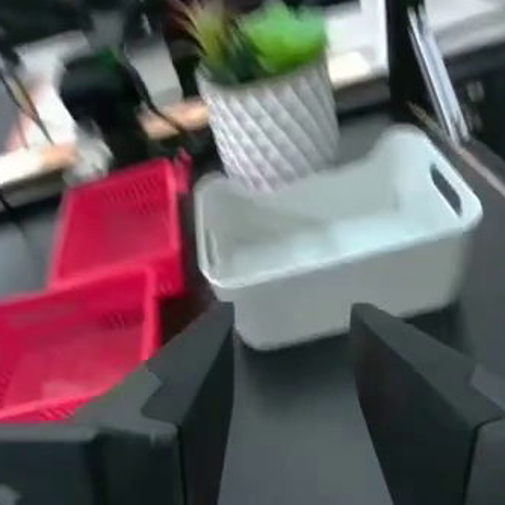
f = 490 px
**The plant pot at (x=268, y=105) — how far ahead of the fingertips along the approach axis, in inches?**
I'd say 14.4 inches.

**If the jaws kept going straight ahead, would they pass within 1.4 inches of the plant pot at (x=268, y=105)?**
yes

